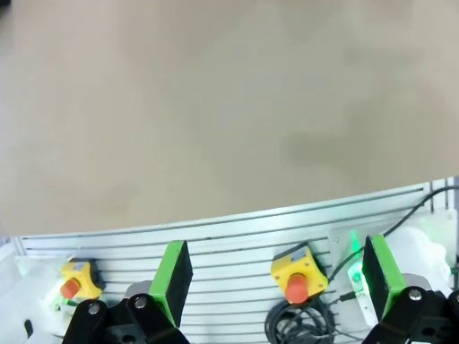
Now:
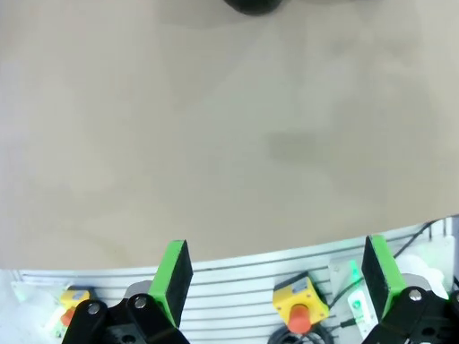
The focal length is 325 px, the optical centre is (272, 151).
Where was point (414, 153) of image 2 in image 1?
[409, 111]
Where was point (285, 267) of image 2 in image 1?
[285, 237]
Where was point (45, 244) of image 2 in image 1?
[47, 207]
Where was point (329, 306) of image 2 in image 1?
[328, 280]
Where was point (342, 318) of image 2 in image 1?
[341, 292]
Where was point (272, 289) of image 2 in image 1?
[272, 260]
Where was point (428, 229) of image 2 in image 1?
[430, 201]
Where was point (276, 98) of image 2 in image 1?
[272, 55]
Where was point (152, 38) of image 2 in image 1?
[157, 2]
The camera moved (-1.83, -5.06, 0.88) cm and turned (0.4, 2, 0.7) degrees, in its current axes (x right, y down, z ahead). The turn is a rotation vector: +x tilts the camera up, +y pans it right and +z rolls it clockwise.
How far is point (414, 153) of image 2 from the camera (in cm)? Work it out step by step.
In image 1: (409, 111)
Lens distortion: too large to triangulate
Depth ~ 36.7 cm
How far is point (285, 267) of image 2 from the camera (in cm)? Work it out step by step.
In image 1: (285, 237)
Lens distortion: too large to triangulate
Depth ~ 56.1 cm
